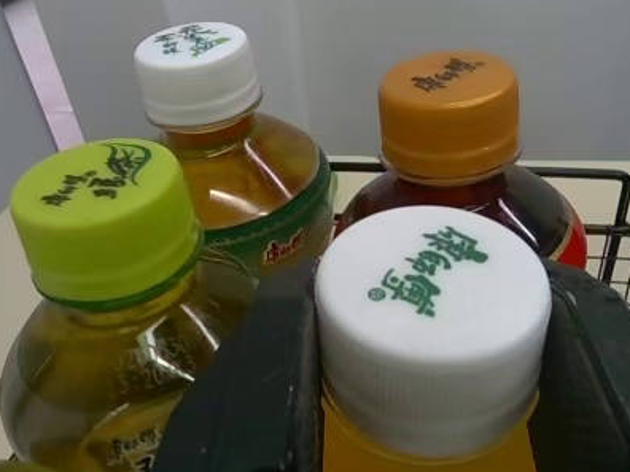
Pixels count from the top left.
**Question:** Depth to point (509,372), please. (in cm)
**Answer:** 7.3

**Question:** Tell me the distance between the camera and point (403,242). (in cm)
**Answer:** 8.9

**Question:** Give me the range from the camera to point (497,309). (in cm)
**Answer:** 7.5

**Question:** How far away from the viewer does point (430,282) sit in cm?
**Answer:** 8.1

**Question:** Estimate the distance between the camera and point (121,396). (in cm)
**Answer:** 13.2

**Question:** I want to know how far point (140,375) is from point (344,353). (in cm)
**Answer:** 6.9

**Question:** Looking at this photo, what's the depth of point (140,375) in cm?
**Answer:** 13.2

**Question:** What depth would a depth sensor at the camera report for point (344,353) in cm?
**Answer:** 7.7

